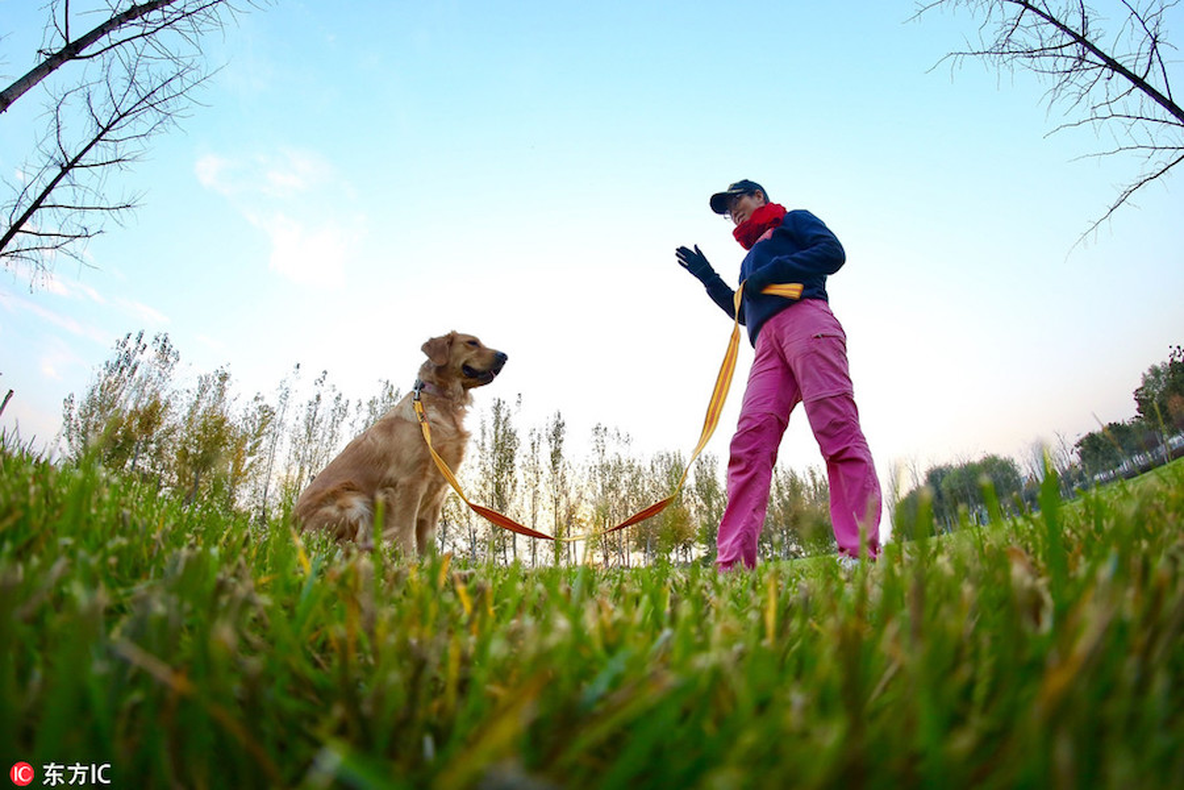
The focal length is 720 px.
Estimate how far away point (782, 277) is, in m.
2.907
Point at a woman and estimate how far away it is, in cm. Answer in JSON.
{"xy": [788, 373], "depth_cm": 294.2}
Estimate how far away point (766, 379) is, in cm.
294.4
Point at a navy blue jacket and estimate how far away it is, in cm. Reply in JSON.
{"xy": [782, 267], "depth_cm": 288.7}
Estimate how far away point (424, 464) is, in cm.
376.7
